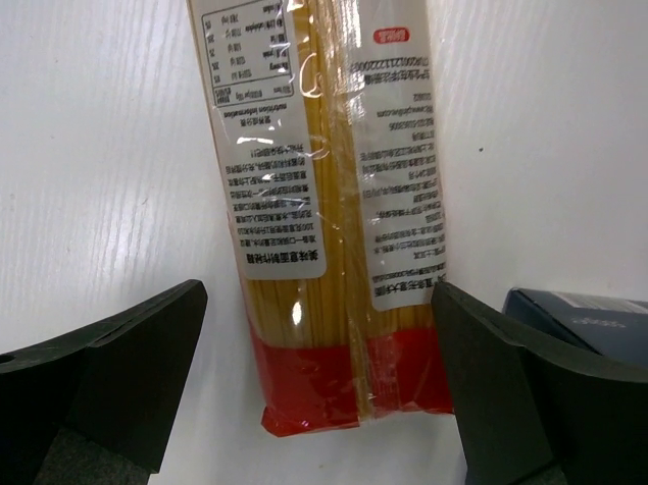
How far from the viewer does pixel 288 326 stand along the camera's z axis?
0.15 meters

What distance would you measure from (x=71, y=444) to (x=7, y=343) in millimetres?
143

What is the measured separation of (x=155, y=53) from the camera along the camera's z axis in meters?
0.15

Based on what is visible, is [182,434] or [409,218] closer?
[409,218]

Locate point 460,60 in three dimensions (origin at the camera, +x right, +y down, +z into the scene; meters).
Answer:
(0.053, -0.070, 0.152)

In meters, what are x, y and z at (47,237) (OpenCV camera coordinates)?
(-0.118, -0.002, 0.172)

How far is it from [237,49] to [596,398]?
0.13m

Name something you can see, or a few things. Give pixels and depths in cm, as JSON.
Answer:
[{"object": "dark blue box", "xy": [590, 318], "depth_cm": 14.8}, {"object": "long spaghetti packet", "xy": [324, 202], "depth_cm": 13.8}]

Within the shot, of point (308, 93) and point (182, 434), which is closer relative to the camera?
point (308, 93)

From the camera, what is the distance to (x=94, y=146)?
162 millimetres

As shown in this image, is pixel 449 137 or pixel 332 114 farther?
pixel 449 137

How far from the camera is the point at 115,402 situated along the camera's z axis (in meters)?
0.09

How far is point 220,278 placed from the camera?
17.5cm

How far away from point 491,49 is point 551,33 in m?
0.02

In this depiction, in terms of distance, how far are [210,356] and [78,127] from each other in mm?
111

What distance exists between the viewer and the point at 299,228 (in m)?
0.14

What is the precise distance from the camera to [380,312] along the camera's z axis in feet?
0.48

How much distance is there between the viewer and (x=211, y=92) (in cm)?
13.7
